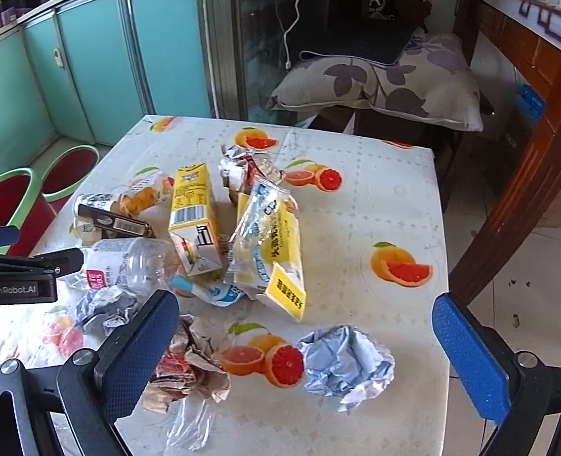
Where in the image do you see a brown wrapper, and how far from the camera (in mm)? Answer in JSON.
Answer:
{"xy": [187, 371], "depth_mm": 212}

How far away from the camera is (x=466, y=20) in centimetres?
72.6

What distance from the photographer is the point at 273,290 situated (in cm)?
24.1

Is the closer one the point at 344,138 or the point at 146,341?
the point at 146,341

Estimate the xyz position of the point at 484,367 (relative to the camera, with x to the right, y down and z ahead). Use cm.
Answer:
(5.7, 4.1, 6.6)

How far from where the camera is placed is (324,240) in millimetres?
345

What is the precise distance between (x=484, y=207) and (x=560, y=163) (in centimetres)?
81.5

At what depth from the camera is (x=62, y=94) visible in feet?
3.495

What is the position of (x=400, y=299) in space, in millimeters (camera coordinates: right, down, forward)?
(123, 75, 292)

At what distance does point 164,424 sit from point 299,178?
33.8 centimetres

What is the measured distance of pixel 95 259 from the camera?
26.3cm

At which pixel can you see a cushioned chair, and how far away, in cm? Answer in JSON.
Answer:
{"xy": [380, 84], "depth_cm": 59.9}

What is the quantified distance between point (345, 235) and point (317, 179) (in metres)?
0.099

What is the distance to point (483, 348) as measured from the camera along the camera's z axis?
6.9cm

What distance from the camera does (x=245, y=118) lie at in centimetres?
59.3

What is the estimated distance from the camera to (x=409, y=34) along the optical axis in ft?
2.286

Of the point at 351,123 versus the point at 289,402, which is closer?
the point at 289,402

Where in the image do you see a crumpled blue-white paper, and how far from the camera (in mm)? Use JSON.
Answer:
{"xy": [345, 361], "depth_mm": 203}

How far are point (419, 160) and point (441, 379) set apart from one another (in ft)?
1.064

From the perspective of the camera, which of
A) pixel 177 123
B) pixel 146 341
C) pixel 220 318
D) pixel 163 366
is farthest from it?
pixel 177 123
